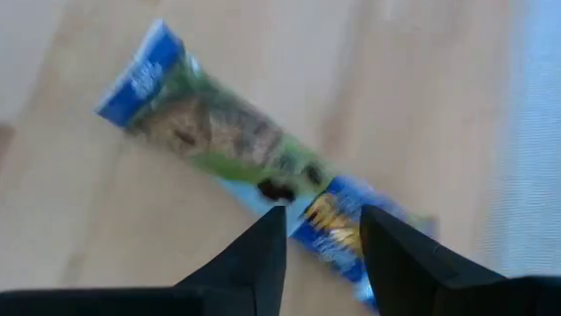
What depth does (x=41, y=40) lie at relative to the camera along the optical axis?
14.0 cm

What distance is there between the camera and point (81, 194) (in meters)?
0.130

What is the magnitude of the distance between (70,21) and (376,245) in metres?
0.154

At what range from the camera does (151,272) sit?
0.410ft

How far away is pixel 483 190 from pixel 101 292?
140mm

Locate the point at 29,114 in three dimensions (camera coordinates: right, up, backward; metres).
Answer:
(-0.103, 0.018, -0.135)

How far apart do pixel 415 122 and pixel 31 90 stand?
0.530ft

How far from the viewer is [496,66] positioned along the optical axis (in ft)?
0.449

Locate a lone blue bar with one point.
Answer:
(239, 147)

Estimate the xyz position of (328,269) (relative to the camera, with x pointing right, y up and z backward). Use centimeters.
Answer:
(1.9, -4.4, -12.5)

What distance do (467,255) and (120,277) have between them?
0.453ft

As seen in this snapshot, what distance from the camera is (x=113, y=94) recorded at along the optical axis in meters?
0.130

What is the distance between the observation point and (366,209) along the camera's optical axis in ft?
0.328

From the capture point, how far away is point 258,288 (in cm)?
6.3

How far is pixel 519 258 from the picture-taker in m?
0.124
